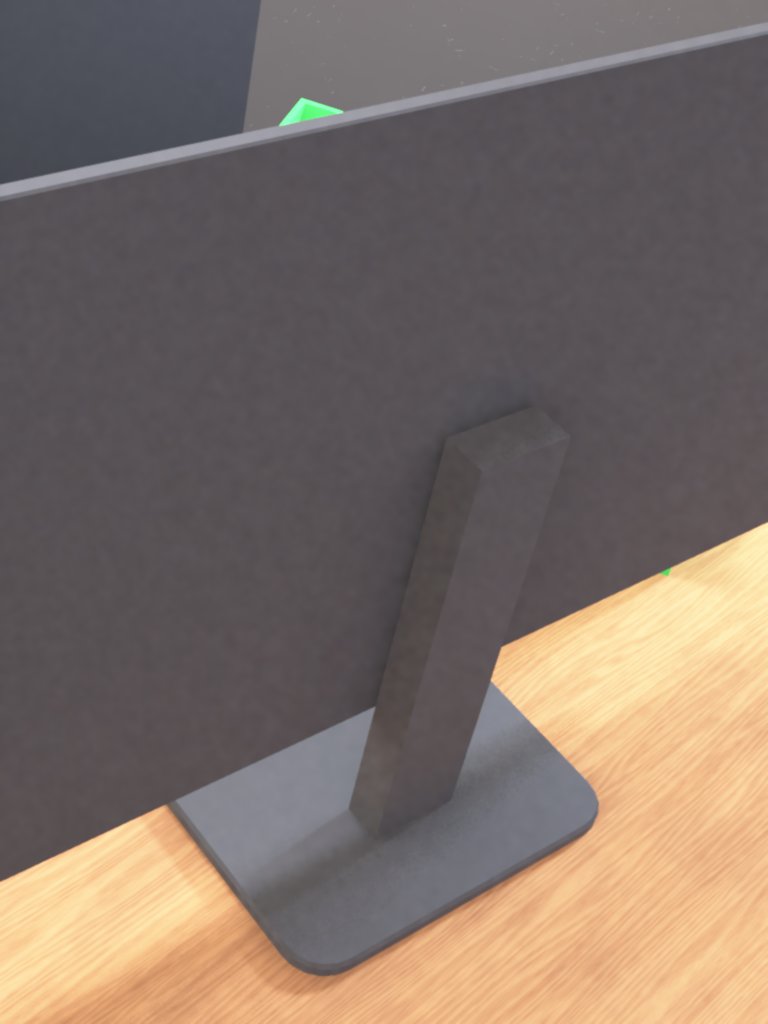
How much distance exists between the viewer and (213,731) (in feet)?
2.55

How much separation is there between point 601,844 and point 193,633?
13.28 inches

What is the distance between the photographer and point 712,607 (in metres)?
1.11

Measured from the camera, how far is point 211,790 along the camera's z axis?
909 millimetres

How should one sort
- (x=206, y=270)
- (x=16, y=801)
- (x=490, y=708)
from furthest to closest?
(x=490, y=708)
(x=16, y=801)
(x=206, y=270)

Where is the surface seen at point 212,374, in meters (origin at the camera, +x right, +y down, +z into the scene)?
(-0.064, -0.051, 0.615)

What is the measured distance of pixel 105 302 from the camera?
0.56 m

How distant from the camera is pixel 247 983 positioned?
2.742 feet

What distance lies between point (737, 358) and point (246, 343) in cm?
35.0

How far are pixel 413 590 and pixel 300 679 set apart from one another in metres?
0.07

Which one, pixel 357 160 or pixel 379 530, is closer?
pixel 357 160

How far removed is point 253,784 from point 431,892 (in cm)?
11.6

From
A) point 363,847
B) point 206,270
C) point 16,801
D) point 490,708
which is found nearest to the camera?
point 206,270

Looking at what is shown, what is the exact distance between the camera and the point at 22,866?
2.453ft

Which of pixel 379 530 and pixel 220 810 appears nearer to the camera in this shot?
pixel 379 530

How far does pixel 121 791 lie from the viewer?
2.494 feet

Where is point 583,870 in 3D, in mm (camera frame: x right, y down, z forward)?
(112, 202, 927)

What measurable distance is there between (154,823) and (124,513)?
31.5 cm

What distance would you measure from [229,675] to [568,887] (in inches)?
10.71

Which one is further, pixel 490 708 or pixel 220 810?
pixel 490 708

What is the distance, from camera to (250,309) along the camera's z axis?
0.60 metres

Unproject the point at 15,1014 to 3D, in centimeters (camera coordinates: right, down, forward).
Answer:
(-17.9, 24.4, 80.0)

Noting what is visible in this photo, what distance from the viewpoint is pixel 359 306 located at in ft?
2.11
